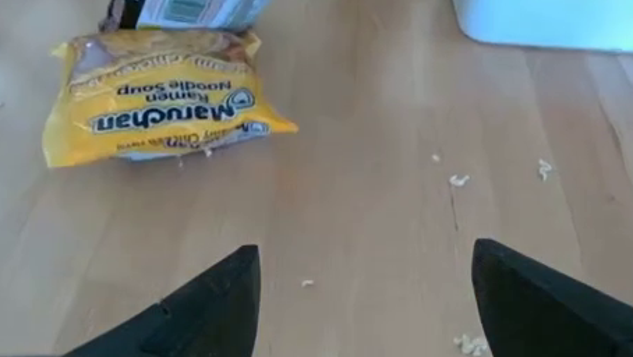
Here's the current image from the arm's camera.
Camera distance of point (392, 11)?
41.2 centimetres
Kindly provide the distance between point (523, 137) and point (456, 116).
4.9 centimetres
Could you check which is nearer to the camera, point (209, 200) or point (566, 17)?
Point (209, 200)
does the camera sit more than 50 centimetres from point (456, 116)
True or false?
False
